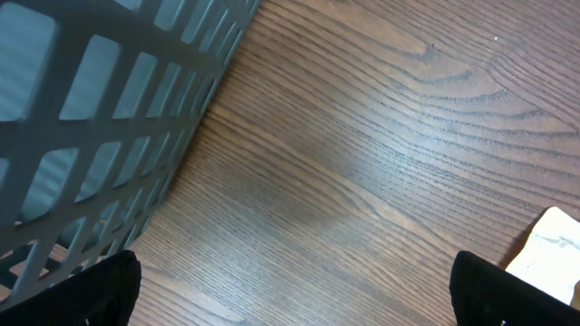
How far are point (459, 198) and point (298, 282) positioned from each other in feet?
0.508

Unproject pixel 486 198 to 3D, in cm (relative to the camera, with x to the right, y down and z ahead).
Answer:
(15.9, 2.8, 23.9)

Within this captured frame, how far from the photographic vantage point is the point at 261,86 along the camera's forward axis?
0.244 meters

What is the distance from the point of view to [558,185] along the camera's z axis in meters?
0.233

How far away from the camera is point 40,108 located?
0.263 feet

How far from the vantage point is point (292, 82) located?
0.792 ft

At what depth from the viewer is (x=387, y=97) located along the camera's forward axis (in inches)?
9.30

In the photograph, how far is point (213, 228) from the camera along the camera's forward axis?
0.264 meters

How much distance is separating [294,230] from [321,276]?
1.91 inches

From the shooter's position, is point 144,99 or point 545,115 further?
point 545,115

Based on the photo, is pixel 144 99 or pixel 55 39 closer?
pixel 55 39

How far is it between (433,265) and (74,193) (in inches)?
10.18

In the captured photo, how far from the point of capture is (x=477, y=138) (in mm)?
234

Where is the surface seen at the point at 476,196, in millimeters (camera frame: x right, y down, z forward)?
(151, 26, 240)

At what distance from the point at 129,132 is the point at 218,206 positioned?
0.439 ft

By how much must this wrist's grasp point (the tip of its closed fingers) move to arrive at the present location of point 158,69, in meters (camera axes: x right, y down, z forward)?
(-0.061, -0.078, 0.040)

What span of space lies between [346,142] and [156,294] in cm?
22.8

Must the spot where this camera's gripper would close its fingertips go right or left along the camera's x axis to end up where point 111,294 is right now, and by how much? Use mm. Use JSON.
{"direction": "left", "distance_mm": 50}

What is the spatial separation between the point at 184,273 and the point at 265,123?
0.158 m

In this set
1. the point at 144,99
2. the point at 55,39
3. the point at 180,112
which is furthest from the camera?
the point at 180,112

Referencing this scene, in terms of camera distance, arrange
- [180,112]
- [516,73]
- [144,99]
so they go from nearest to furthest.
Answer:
1. [144,99]
2. [180,112]
3. [516,73]

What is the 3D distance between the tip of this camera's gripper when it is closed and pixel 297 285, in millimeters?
185

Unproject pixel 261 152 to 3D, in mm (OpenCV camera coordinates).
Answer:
(-26, -10, 251)

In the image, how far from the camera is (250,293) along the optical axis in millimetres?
269

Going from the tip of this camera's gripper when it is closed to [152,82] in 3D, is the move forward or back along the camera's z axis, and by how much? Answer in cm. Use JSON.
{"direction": "forward", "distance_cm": 4.0}

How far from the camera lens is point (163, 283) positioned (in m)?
0.276

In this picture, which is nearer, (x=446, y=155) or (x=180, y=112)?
(x=180, y=112)
